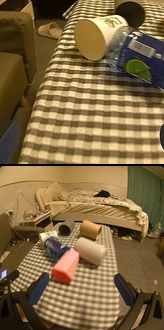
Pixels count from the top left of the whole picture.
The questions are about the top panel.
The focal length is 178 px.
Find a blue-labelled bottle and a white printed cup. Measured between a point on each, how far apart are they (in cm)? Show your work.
Blue-labelled bottle: pixel (146, 57), depth ≈ 22.7 cm
White printed cup: pixel (99, 36), depth ≈ 26.5 cm
Gap in the image plane ≈ 6.9 cm
Depth gap = 26.5 − 22.7 = 3.8 cm
Total distance = √(gap in the image plane² + depth gap²) = √(6.9² + 3.8²) = 7.9 cm
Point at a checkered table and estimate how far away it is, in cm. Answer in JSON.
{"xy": [95, 149], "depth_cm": 19.4}
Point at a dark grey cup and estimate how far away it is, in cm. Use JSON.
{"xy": [128, 8], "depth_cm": 35.2}
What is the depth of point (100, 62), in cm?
30.1
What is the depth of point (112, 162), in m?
0.181
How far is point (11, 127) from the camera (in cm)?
9.7
